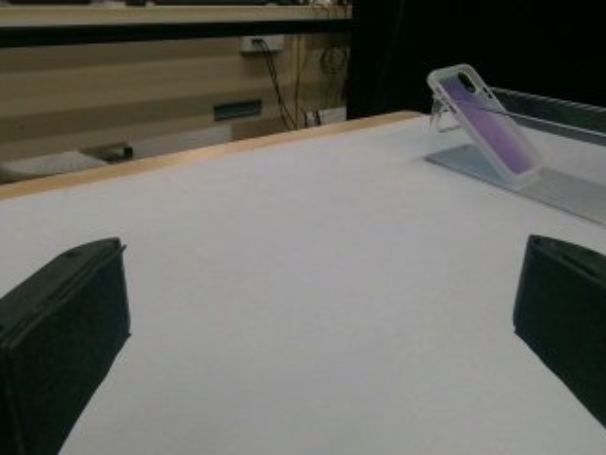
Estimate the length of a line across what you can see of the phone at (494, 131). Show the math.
Actual span ≈ 15.3 cm
Edge pixels: (445, 68), (531, 179)
Span in pixels = √((531 − 445)² + (179 − 68)²) = 140 px
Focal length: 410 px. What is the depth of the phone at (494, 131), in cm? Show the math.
Depth = focal length × actual span ÷ span in pixels = 410 × 15.3 ÷ 140 = 44.8 cm
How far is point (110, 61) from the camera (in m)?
1.292
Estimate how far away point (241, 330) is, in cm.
23.3
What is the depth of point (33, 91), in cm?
121.7
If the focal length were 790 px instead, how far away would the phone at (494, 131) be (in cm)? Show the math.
Depth = focal length × actual span ÷ span in pixels = 790 × 15.3 ÷ 140 = 86.3 cm
